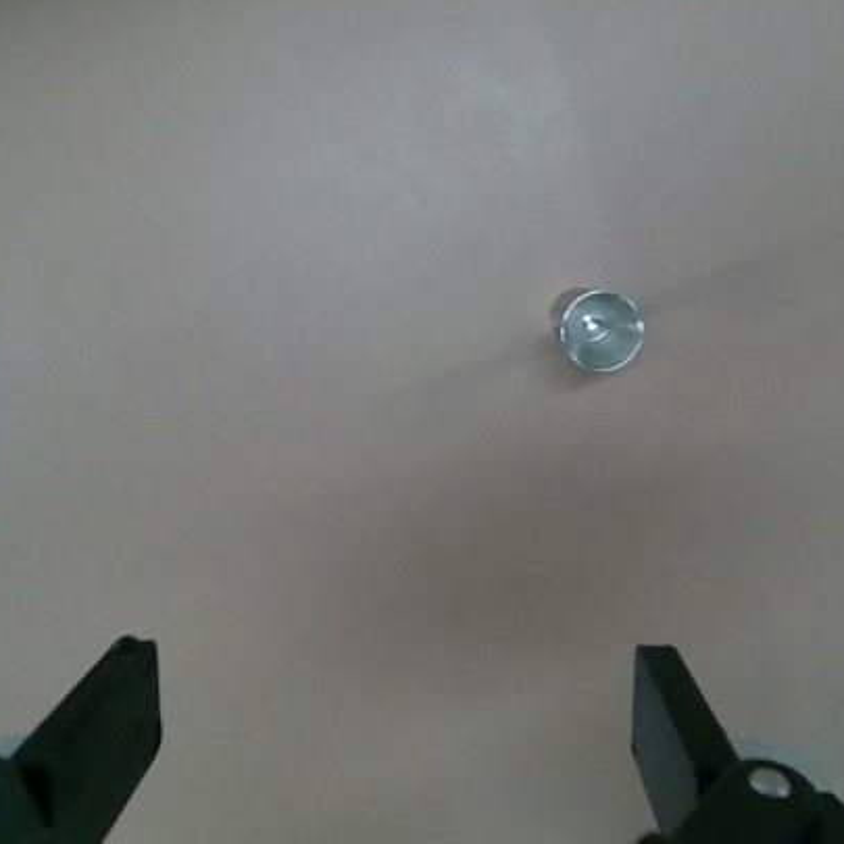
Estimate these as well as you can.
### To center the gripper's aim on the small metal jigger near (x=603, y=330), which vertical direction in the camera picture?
Up.

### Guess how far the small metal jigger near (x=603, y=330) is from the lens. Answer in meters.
0.578 m.

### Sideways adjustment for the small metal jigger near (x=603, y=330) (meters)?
Right by 0.118 m.

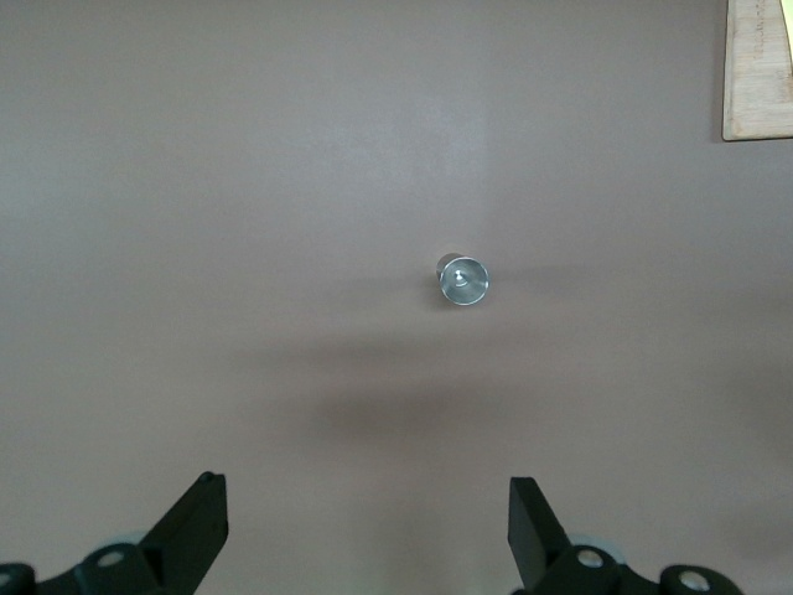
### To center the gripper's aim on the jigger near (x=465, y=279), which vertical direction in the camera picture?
Up.

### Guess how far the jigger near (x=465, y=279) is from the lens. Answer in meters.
0.527 m.

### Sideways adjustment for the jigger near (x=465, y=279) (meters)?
Right by 0.080 m.

